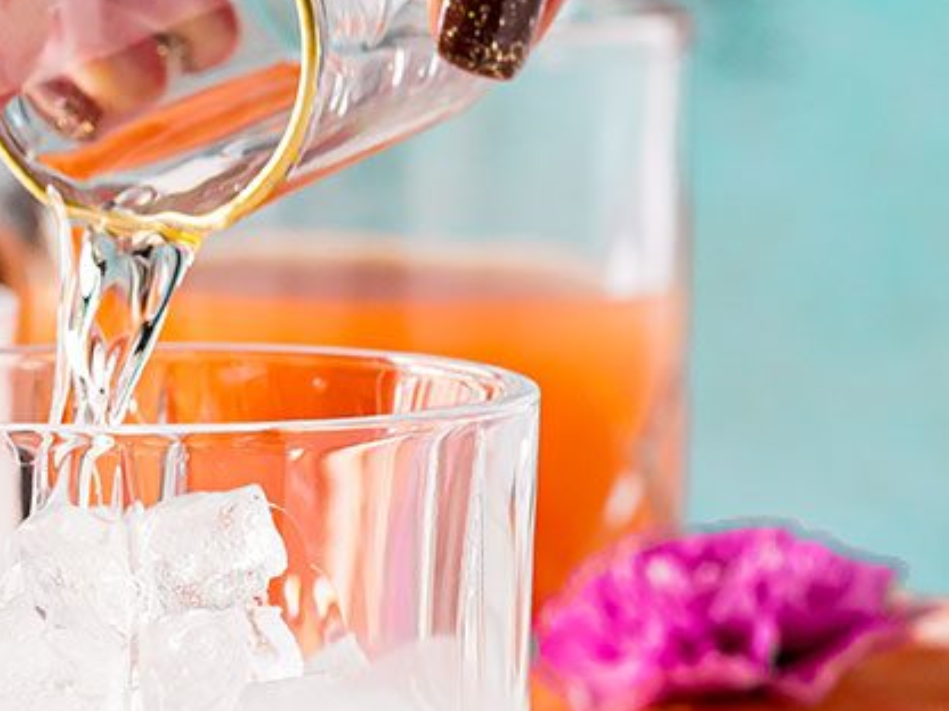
When the pink flower and the gold rim on glass are compared by distance to the camera, the closer is the gold rim on glass.
When the spot at (138, 586) and the glass tumbler at (509, 265) are compared by distance to the camera, the closer is the spot at (138, 586).
When the spot at (477, 436) and the spot at (626, 327) are compared by distance to the camera, the closer is the spot at (477, 436).
